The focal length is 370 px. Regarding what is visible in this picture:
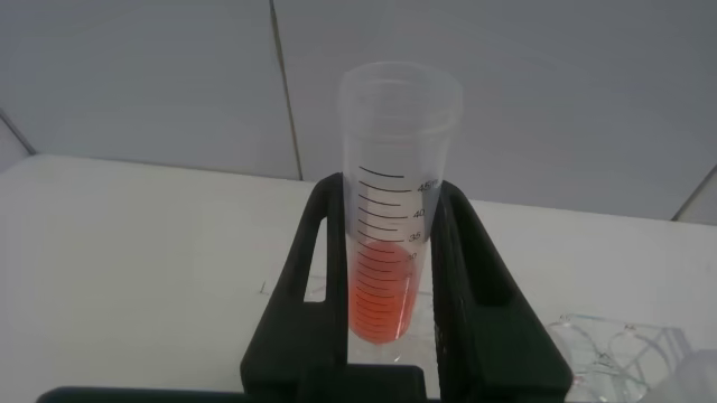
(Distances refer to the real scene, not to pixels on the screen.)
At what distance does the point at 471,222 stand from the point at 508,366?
1.67 inches

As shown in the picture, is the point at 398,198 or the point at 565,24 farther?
the point at 565,24

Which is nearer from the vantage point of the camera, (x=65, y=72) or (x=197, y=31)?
(x=197, y=31)

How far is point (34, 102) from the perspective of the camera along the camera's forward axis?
43.2 cm

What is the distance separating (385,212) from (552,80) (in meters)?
0.270

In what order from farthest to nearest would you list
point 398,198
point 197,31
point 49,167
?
point 49,167, point 197,31, point 398,198

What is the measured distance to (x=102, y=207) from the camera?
0.415 m

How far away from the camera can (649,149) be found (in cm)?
32.6

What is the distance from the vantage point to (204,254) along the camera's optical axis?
360 mm

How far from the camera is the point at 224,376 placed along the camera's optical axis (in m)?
0.272

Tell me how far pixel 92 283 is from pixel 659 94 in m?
0.523

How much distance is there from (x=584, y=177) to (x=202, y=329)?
382 mm

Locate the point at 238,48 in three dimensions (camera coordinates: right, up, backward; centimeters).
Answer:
(-11.0, 14.6, -33.7)

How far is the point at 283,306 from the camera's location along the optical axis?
0.080 metres

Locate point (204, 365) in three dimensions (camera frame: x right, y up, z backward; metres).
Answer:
(-0.117, -0.124, -0.279)

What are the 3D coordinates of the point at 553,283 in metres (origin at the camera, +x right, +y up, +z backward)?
(0.177, -0.070, -0.323)

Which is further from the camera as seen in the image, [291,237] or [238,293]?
[291,237]

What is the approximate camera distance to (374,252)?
11.9 centimetres

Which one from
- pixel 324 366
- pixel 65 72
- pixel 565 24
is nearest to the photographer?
pixel 324 366

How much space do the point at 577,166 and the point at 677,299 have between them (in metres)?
0.139

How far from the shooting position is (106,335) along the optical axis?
0.299m

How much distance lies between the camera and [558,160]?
35.1 centimetres

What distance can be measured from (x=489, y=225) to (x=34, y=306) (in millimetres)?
434
